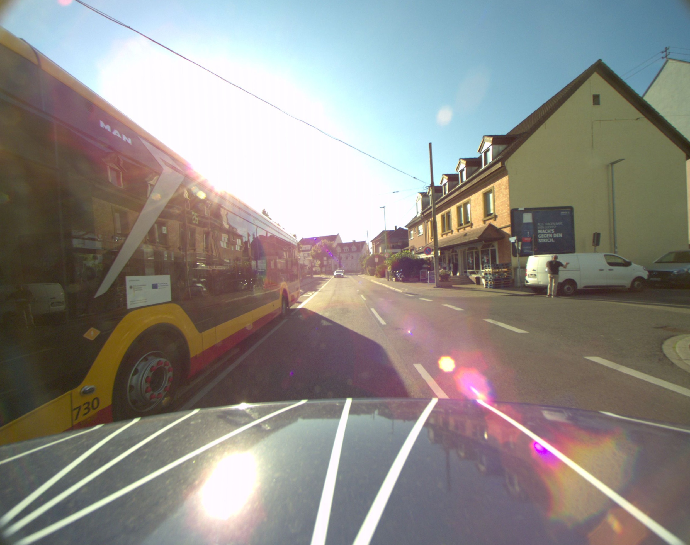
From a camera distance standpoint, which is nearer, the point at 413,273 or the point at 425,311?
the point at 425,311

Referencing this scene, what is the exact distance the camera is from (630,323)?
22.1ft

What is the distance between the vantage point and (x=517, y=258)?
14.8m

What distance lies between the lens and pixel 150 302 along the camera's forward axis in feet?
9.00

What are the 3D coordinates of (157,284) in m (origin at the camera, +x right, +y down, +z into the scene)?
(-3.98, 0.25, 5.51)

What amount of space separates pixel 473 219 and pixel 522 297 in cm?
847

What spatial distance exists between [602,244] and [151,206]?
21424 mm

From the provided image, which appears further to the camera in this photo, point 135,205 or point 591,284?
point 591,284

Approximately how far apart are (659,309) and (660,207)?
12.8 metres

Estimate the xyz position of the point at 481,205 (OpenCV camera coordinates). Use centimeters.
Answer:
(968, -470, 1764)

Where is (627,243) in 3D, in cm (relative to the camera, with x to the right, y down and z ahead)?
(1719, -177, 1500)

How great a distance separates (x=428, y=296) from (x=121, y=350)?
1421 cm

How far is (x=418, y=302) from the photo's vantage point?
39.4ft

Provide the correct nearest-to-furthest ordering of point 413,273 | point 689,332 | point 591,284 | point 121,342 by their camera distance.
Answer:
point 121,342, point 689,332, point 591,284, point 413,273

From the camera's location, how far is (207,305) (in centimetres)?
389

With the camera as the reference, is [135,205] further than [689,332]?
No

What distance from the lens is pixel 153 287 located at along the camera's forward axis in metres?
6.19

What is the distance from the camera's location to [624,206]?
15.0m

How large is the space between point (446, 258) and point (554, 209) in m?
13.8

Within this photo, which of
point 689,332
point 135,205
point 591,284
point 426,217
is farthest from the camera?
point 426,217

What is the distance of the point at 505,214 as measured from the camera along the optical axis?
15143mm

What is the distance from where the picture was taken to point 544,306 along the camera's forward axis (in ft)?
30.5

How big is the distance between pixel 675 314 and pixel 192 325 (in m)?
12.5
